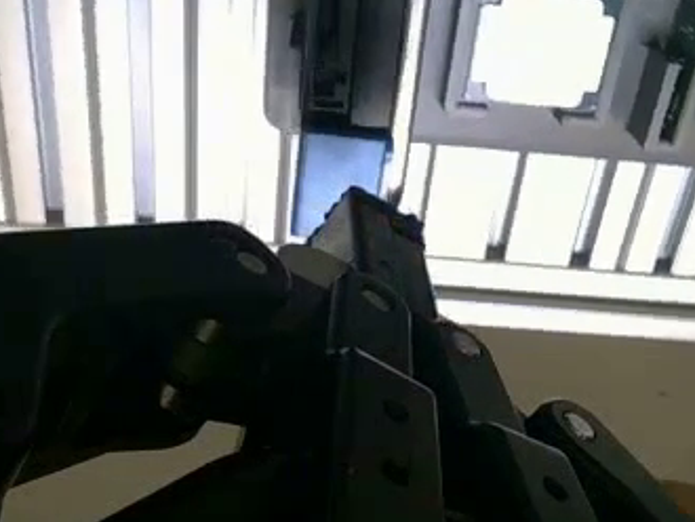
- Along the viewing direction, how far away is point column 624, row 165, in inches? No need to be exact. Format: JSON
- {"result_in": 14}
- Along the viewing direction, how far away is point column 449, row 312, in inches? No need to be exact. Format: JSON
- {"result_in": 16}
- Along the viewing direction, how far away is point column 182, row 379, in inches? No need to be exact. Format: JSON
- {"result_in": 4}
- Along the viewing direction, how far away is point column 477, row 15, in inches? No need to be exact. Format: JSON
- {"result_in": 12}
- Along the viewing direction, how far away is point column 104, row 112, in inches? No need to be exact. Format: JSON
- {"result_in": 14}
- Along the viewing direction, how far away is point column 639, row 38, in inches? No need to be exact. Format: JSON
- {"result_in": 13}
